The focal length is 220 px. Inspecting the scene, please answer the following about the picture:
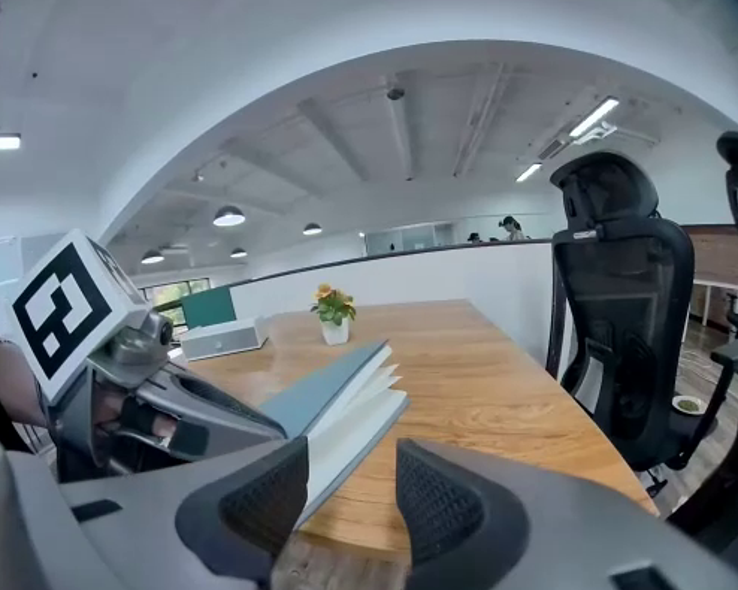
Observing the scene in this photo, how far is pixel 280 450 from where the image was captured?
7.9cm

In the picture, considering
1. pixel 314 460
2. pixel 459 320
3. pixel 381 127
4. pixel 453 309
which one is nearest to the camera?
pixel 314 460

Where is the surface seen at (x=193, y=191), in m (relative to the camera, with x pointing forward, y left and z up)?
(3.435, 3.220, 2.063)

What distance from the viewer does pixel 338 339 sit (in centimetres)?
55.5

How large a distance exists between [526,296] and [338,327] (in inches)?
35.68

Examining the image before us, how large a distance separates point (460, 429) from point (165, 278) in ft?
21.414

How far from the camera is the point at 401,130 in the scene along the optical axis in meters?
3.846

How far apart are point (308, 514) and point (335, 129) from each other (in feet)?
15.630

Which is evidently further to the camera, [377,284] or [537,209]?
[537,209]

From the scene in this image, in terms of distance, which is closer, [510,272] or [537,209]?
[510,272]

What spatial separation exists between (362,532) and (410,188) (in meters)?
6.173

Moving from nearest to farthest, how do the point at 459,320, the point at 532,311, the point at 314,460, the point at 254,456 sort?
1. the point at 254,456
2. the point at 314,460
3. the point at 459,320
4. the point at 532,311

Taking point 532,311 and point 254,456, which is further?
point 532,311

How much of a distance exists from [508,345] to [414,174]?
5931mm

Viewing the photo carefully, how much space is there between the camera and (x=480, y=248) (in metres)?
0.977

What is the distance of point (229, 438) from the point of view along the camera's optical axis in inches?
3.97

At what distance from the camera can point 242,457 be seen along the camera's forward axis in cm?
6.7

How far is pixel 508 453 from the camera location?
6.67 inches

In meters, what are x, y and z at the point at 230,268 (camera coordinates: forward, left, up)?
(5.406, 3.642, 0.804)

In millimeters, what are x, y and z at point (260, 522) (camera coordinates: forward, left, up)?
(53, 39, -83)

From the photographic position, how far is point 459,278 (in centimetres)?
101.6

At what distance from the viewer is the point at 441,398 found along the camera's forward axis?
0.283 meters

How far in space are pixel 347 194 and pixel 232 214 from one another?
333.2 cm
